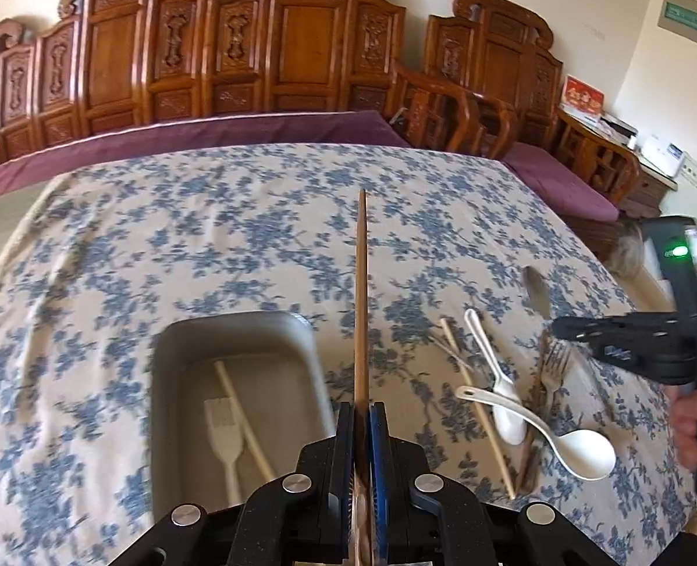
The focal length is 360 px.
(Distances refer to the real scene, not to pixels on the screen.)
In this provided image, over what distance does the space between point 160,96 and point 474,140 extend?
1052mm

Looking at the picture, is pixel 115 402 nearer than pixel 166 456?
No

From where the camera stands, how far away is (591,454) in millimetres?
249

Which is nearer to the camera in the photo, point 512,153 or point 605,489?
point 605,489

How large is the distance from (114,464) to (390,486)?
0.25 m

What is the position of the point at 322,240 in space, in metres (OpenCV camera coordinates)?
(-0.032, -0.053, 0.438)

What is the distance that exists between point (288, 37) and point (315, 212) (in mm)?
964

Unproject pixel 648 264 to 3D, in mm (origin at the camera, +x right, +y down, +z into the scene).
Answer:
(1593, -159, 1419)

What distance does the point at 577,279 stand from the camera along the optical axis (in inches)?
18.57

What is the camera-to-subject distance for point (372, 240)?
44.9 cm

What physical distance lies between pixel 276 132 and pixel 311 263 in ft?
2.48

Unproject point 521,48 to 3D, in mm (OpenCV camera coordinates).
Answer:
(723, -1053, 1182)

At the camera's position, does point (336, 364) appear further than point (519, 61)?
No

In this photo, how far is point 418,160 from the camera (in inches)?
26.84

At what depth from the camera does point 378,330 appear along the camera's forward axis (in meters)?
0.34

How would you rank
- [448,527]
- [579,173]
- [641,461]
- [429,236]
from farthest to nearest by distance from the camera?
[579,173]
[429,236]
[641,461]
[448,527]

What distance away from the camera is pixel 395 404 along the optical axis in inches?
11.26

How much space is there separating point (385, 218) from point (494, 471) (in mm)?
357

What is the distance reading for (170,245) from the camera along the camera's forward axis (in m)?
0.40

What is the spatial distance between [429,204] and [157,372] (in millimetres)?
455

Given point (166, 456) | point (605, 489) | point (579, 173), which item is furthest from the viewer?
point (579, 173)

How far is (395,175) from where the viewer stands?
60.9 cm

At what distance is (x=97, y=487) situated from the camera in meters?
0.19
